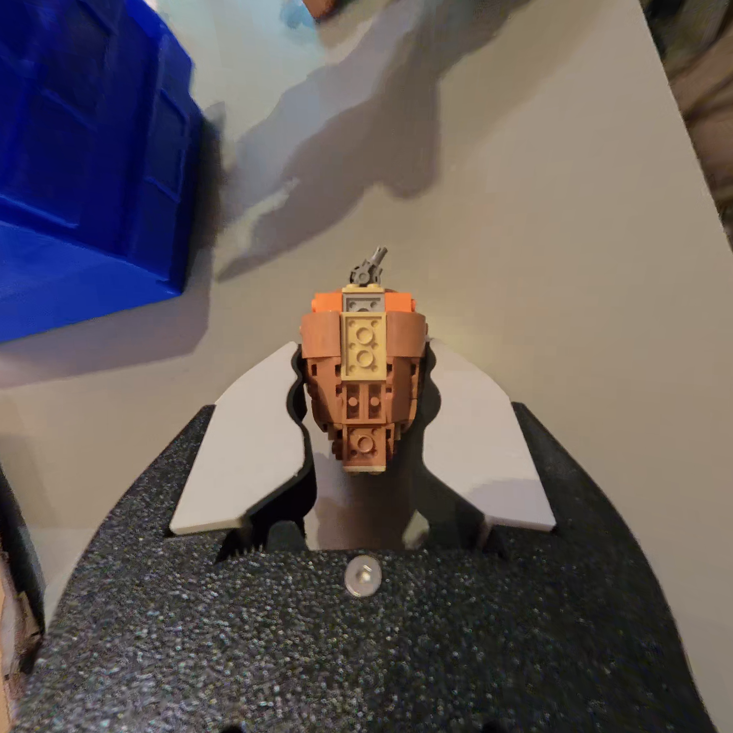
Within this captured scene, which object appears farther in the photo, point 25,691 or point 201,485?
point 25,691

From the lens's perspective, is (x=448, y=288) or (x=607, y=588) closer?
(x=607, y=588)

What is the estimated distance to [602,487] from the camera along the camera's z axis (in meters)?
0.124

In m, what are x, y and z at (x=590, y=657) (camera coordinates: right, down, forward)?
(0.030, 0.039, 0.041)

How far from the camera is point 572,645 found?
4.3 centimetres

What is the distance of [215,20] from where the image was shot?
0.311 m

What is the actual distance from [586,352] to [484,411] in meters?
0.083

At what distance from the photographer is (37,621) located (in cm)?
19.6

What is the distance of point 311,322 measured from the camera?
11.1 cm

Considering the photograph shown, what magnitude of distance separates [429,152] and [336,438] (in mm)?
183

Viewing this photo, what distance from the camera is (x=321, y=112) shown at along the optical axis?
22.9cm

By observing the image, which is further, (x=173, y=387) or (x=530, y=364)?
(x=173, y=387)

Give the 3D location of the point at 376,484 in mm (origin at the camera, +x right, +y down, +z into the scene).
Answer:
(5, 59, 153)

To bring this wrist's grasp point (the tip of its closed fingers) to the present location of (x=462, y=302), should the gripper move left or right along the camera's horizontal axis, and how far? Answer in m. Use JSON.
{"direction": "right", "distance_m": 0.051}

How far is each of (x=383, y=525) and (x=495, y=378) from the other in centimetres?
8.8

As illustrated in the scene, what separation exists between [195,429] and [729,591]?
183mm

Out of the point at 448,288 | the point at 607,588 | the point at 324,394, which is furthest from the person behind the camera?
the point at 448,288

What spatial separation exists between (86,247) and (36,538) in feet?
0.689

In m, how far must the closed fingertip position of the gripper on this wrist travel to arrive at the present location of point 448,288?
0.059

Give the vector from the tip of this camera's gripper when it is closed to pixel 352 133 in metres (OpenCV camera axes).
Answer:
(-0.009, -0.153, 0.070)

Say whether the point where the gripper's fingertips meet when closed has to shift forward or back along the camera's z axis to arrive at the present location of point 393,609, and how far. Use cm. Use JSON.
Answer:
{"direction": "back", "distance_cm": 9.8}

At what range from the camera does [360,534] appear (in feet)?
0.490

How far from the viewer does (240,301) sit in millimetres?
211

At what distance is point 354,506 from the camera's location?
6.04 inches

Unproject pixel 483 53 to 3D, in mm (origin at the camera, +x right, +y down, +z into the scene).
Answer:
(73, -197, 193)

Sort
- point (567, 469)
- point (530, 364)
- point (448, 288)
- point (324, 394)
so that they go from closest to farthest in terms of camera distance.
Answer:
point (567, 469)
point (324, 394)
point (530, 364)
point (448, 288)

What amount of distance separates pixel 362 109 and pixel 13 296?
0.886 ft
